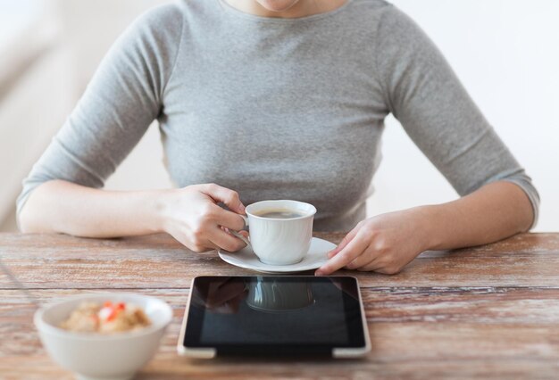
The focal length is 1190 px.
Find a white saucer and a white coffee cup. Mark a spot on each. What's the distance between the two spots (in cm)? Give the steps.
White saucer: pixel (299, 267), depth ≈ 142.7 cm
White coffee cup: pixel (279, 232), depth ≈ 141.3 cm
Offset in the image plane ≈ 4.8 cm
Depth offset = 142.7 - 141.3 = 1.4 cm
Straight-line distance = √(offset in the image plane² + depth offset²) = √(4.8² + 1.4²) = 5.0 cm
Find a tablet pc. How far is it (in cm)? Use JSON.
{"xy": [274, 317], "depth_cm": 127.1}
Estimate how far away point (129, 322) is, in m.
1.146
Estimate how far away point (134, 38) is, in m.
1.705
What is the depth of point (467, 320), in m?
1.294
